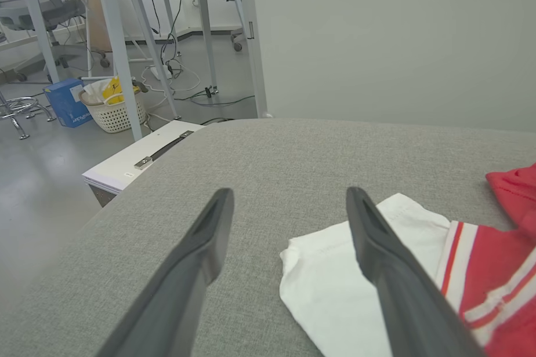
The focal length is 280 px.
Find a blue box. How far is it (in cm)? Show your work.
Position in the image: (71, 110)
Edges: (60, 82), (81, 123)
Size in pixels = sqrt((81 - 60)^2 + (123 - 82)^2) = 46 px
Actual size ≈ 21.0 cm
Distance from the camera = focal length * actual size / size in pixels = 280 * 21.0 / 46 = 127.8 cm
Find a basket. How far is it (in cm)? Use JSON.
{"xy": [107, 113], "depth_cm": 123.1}
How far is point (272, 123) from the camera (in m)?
0.434
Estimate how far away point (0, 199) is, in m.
0.990
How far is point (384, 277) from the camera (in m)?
0.072
